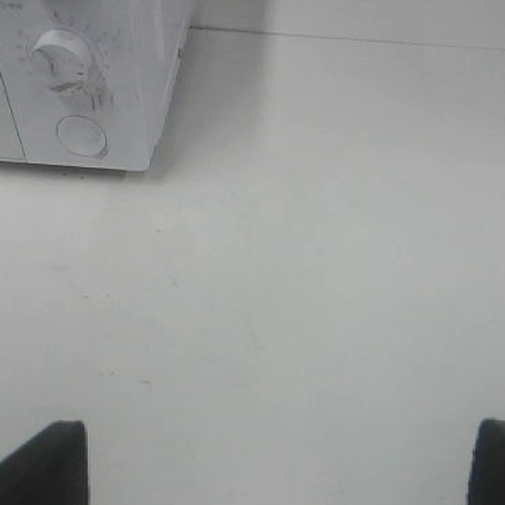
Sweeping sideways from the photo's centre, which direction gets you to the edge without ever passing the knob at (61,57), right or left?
right

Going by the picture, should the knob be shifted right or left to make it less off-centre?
right

